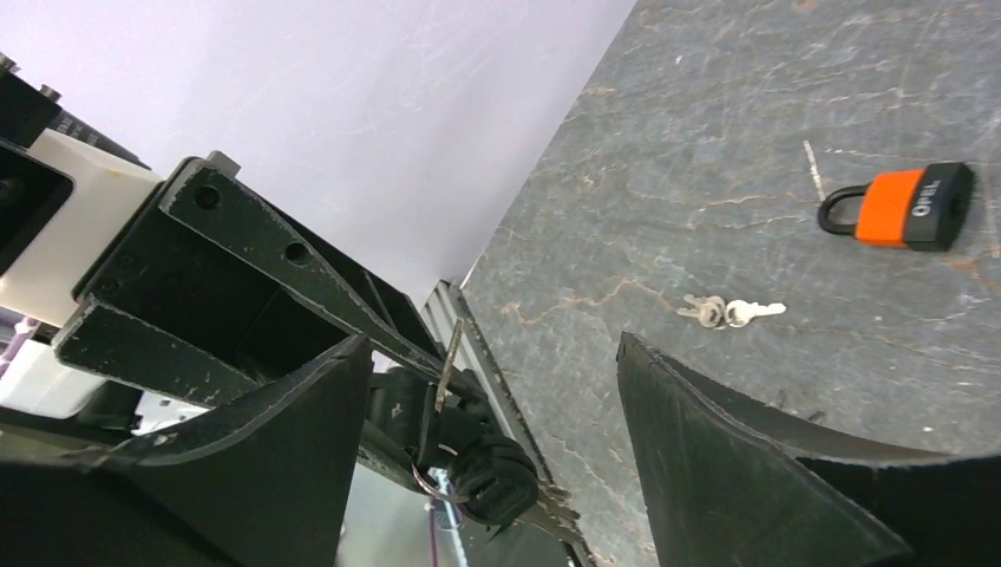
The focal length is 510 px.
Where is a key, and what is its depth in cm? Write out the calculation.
Location: (741, 312)
Edge pixels: (725, 314), (774, 314)
Apparent size = 774 - 725 = 49 px
Actual size ~ 3.3 cm
Depth = focal length * actual size / apparent size = 510 * 3.3 / 49 = 34.3 cm
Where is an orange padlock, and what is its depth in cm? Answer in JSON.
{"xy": [915, 201], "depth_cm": 26.8}
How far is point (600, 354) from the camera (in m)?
0.455
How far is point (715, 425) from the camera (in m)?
0.082
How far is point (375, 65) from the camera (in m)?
0.630
